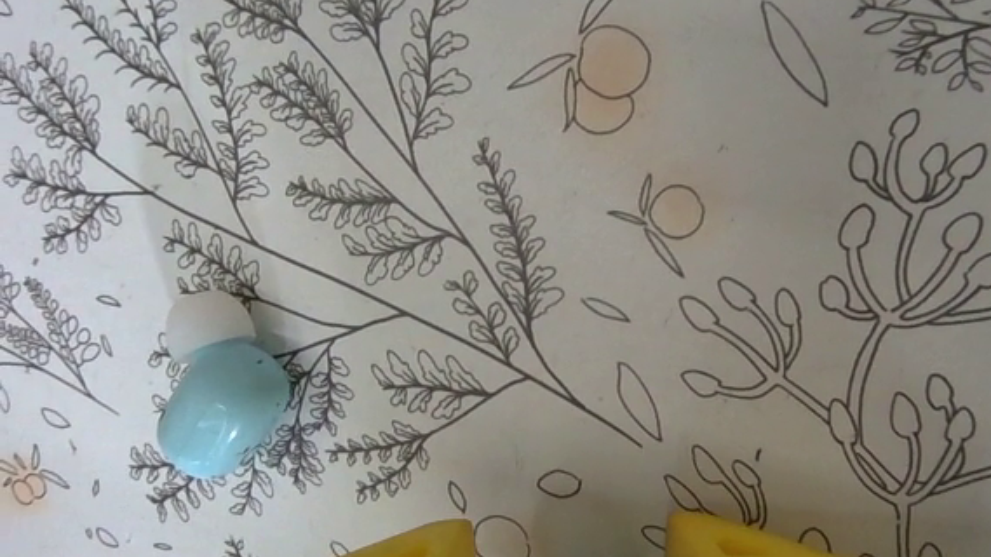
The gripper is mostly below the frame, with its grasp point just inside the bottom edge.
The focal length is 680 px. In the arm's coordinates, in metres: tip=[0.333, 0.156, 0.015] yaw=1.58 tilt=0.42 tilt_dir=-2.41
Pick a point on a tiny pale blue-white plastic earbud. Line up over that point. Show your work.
Tiny pale blue-white plastic earbud: pixel (227, 406)
Spot straight below the gripper: (578, 536)
Error right in the picture ≈ -0.047 m
Error up in the picture ≈ 0.019 m
Picture right, in the arm's axes = (cos(yaw), sin(yaw)) = (cos(1.58), sin(1.58)) = (-0.009, 1.000)
Picture up, in the arm's axes = (-sin(yaw), cos(yaw)) = (-1.000, -0.009)
Move = error right × picture right + error up × picture up = -0.047 × (-0.009, 1.000) + 0.019 × (-1.000, -0.009) = (-0.019, -0.047) m
Goal = tip + move = (0.333, 0.156) + (-0.019, -0.047) = (0.314, 0.109) m
Length of the move = √((-0.019)² + (-0.047)²) = 0.051 m
Lined up to begin with (within 0.02 m)? 0.051 ≥ 0.02, so no
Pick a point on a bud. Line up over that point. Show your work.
Bud: pixel (699, 314)
Spot straight below the gripper: (578, 536)
Error right in the picture ≈ 0.016 m
Error up in the picture ≈ 0.033 m
Picture right, in the arm's axes = (cos(yaw), sin(yaw)) = (cos(1.58), sin(1.58)) = (-0.009, 1.000)
Picture up, in the arm's axes = (-sin(yaw), cos(yaw)) = (-1.000, -0.009)
Move = error right × picture right + error up × picture up = 0.016 × (-0.009, 1.000) + 0.033 × (-1.000, -0.009) = (-0.033, 0.016) m
Goal = tip + move = (0.333, 0.156) + (-0.033, 0.016) = (0.300, 0.172) m
Length of the move = √((-0.033)² + 0.016²) = 0.037 m
Lined up to begin with (within 0.02 m)? 0.037 ≥ 0.02, so no
